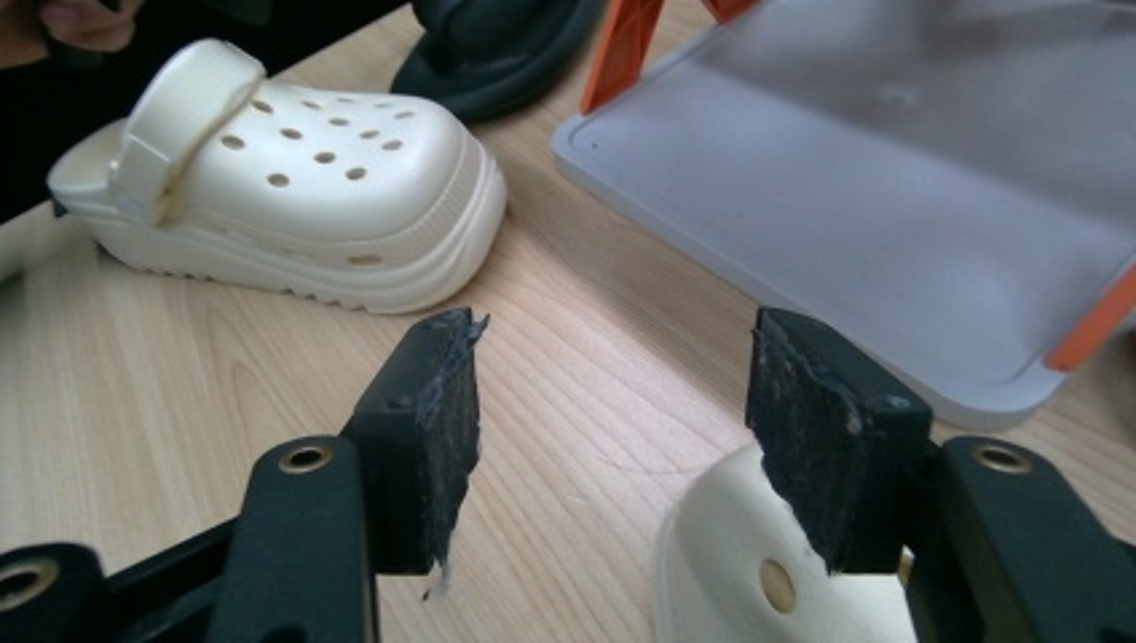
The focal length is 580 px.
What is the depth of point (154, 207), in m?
0.26
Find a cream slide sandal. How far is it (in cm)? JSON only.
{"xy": [274, 186], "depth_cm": 24.1}
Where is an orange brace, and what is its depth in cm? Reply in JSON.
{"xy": [625, 60], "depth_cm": 30.6}
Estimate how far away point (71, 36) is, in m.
0.29
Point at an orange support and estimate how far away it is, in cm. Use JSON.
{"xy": [1094, 328], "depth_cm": 17.2}
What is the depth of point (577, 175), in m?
0.29
